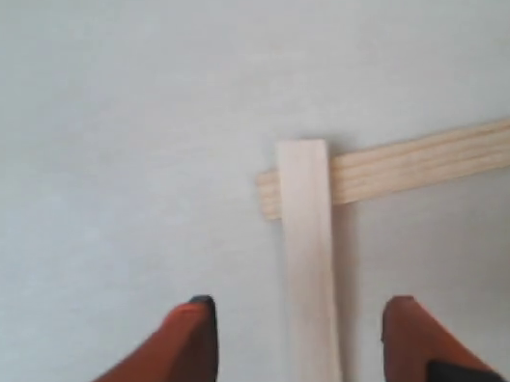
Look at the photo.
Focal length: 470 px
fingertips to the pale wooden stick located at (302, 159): 94 millimetres
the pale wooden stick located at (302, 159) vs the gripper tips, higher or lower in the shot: higher
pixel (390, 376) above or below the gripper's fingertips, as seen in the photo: below
